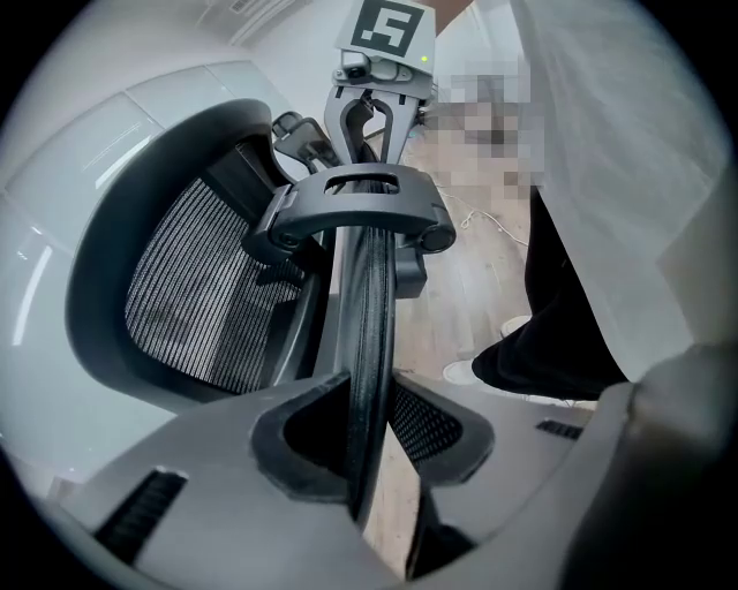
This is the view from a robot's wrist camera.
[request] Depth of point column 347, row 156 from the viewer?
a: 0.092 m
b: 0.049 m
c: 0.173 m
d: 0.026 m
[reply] c
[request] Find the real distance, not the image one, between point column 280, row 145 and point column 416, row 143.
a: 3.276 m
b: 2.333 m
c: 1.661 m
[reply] c
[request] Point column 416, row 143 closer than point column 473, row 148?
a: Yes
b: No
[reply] b
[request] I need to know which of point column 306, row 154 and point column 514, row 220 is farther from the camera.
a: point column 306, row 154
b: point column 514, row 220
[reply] a
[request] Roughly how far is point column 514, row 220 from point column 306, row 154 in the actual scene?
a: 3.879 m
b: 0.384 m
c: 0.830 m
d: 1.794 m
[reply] d
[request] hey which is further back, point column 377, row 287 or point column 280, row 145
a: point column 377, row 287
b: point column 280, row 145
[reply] b
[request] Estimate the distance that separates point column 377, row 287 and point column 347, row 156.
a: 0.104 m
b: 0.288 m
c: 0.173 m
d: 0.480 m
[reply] c
